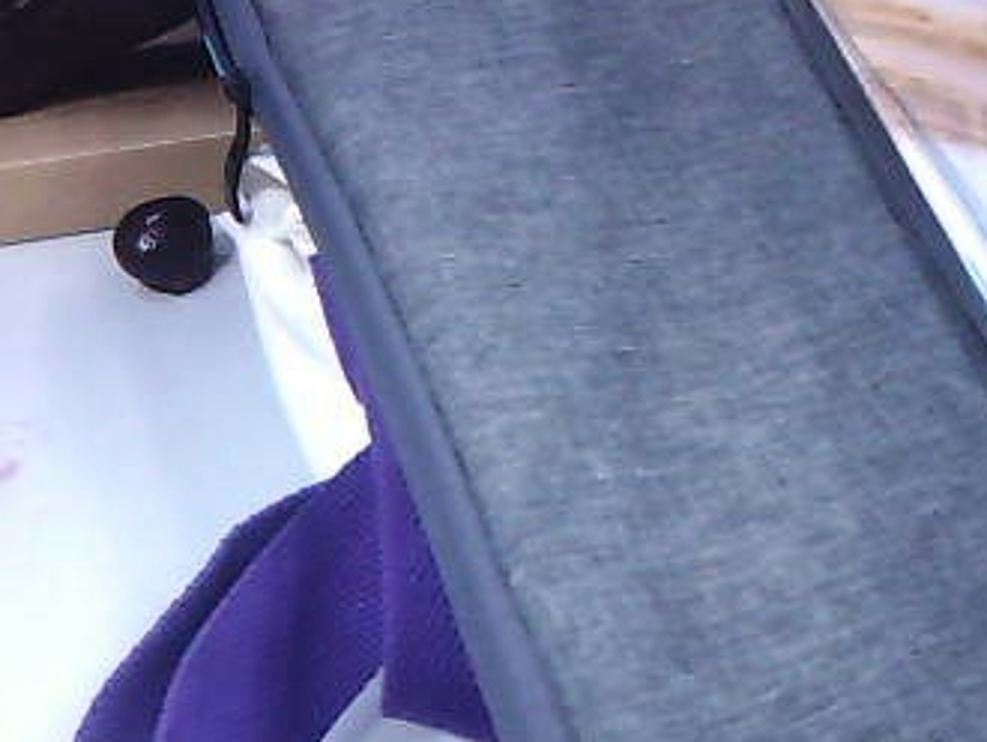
Between the grey sleeve and the black ball, which is further from where the shot was taken?
black ball
The black ball: how wide (cm)?
2.9
I need the actual distance from the grey sleeve near (865, 590) to the black ball near (165, 243), not the on-screen one. Report lengths in cm.
30.4
